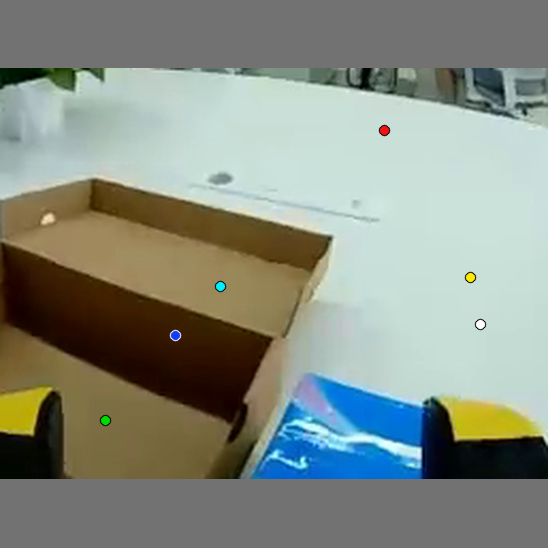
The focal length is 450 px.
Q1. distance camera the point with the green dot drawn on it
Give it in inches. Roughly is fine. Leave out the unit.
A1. 14

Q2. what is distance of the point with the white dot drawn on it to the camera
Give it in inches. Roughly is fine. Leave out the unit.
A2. 18

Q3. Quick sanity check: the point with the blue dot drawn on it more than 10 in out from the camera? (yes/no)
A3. Yes.

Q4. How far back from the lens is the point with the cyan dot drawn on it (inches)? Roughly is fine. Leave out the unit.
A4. 16

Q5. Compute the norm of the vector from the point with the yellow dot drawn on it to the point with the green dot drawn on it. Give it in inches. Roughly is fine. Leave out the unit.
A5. 17

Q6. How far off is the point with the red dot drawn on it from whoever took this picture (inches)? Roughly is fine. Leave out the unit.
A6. 34

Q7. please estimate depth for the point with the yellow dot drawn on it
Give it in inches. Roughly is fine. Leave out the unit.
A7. 20

